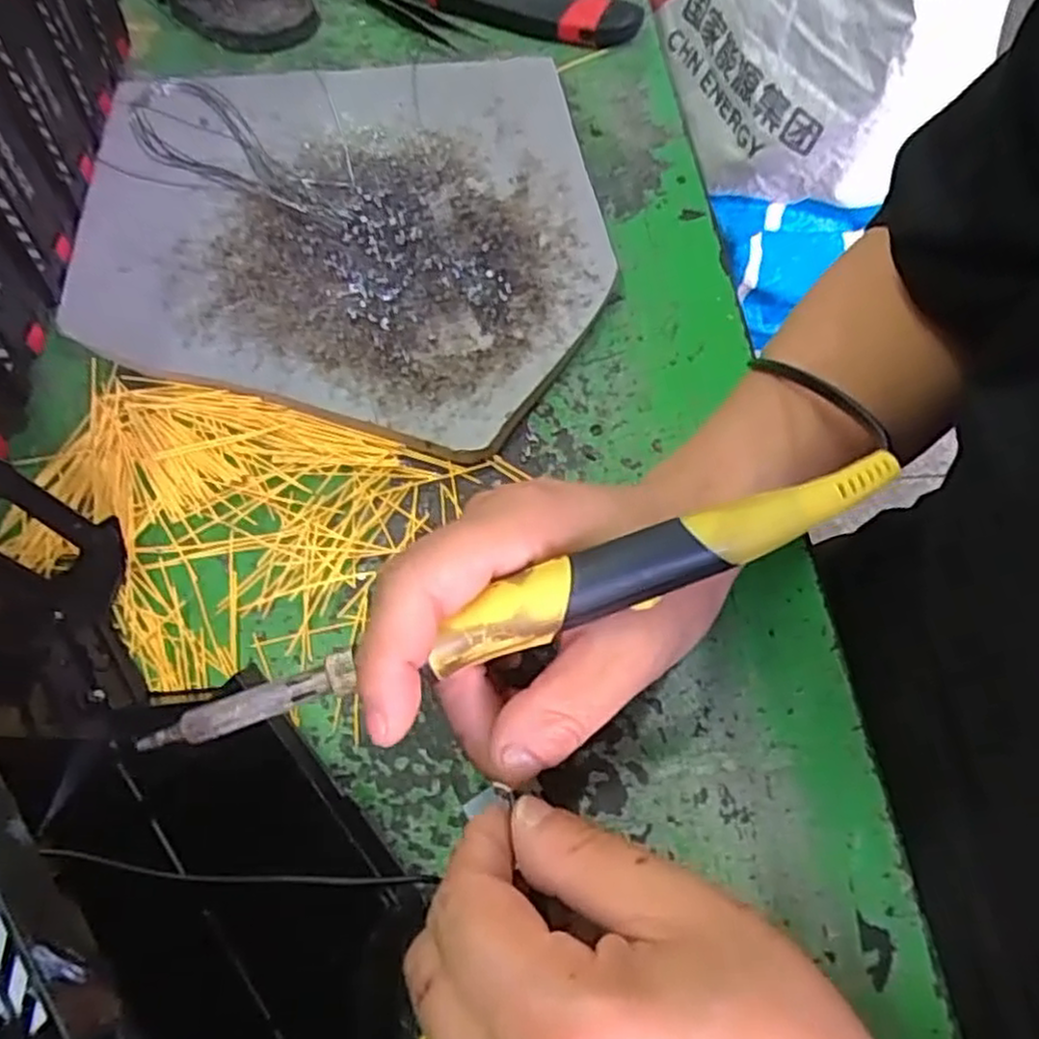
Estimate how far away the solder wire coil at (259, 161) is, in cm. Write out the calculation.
Edges: (131, 103), (352, 189)
Actual span ≈ 12.5 cm
Span in the image = √((352 − 131)² + (189 − 103)²) = 237 px
Focal length ≈ 760 px
Distance = focal length × actual span ÷ span in the image = 760 × 12.5 ÷ 237 = 40.1 cm
